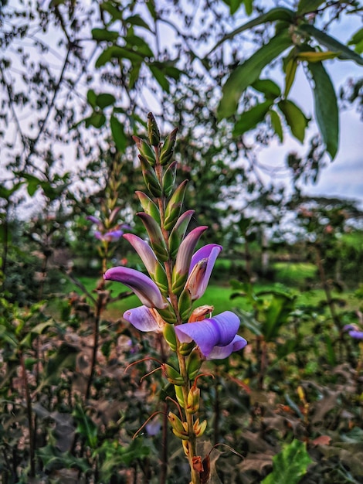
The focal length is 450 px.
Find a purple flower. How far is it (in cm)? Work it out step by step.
Pixel: (213, 335)
Edges: (175, 332), (245, 339)
Span in pixels = sqrt((245 - 175)^2 + (339 - 332)^2) = 70 px
Real span ≈ 3.0 cm
Depth = focal length * real span / span in pixels = 450 * 3.0 / 70 = 19.3 cm
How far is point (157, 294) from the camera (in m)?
0.217
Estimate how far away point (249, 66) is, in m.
0.240
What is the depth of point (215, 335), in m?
0.190
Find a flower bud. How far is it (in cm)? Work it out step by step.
Pixel: (174, 206)
Edges: (166, 230), (184, 180)
Span in pixels = sqrt((184 - 166)^2 + (230 - 180)^2) = 53 px
Real span ≈ 2.6 cm
Depth = focal length * real span / span in pixels = 450 * 2.6 / 53 = 22.1 cm
